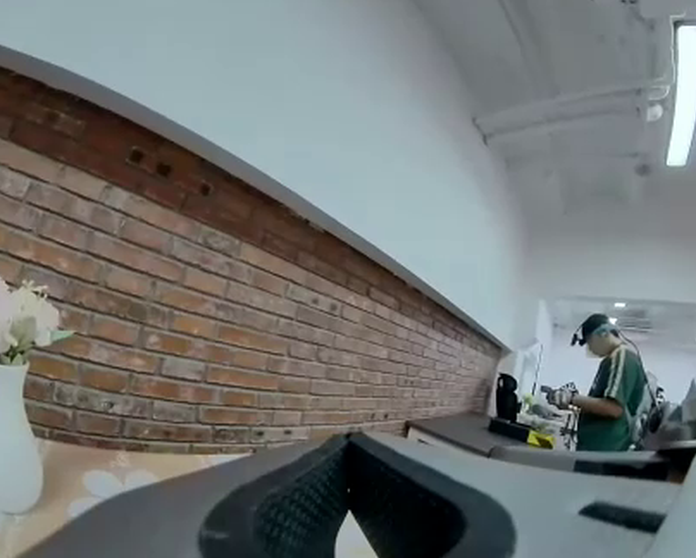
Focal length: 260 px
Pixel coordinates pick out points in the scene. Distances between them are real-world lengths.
How far off is the point at <304, 221> from the point at <416, 86>? Round it. Reply in plain English.
I get 3 feet.
Measure the point at <569, 190> to the point at <514, 104>, straight line. Round it. Reply in plain English.
Around 4 feet.
Distance of the point at <416, 86> from the lens? Round it. Reply in plain English.
Its depth is about 4 feet.
depth from camera for the point at <304, 221>
Round it. Reply in plain English.
Close to 3 feet.
